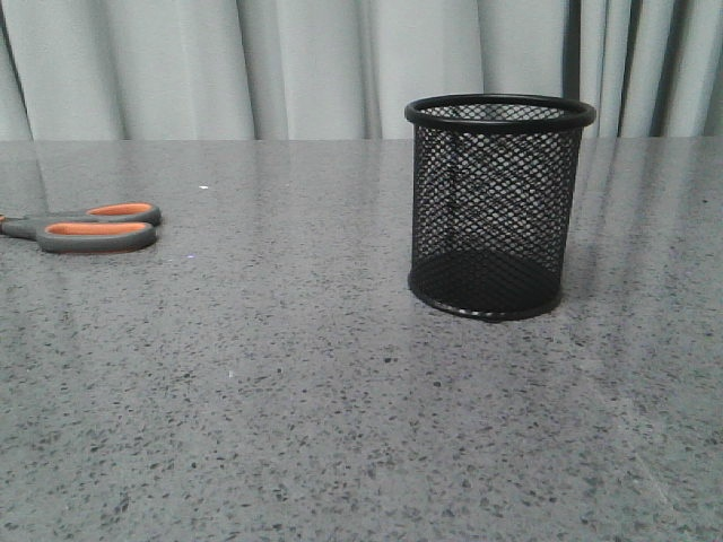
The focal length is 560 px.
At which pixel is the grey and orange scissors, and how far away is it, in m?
(114, 227), 0.374 m
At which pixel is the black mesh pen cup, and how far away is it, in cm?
(494, 199), 24.9 cm
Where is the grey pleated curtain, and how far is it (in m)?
(70, 69), 0.637 m
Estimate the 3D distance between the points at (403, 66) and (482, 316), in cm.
45.7
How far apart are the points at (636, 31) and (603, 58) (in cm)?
5.7
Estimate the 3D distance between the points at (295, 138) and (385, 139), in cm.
11.1
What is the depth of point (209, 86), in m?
0.645
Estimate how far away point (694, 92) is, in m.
0.659
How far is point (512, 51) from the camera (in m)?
0.677
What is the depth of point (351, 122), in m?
0.669
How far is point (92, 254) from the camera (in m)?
0.347
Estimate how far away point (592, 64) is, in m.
0.652
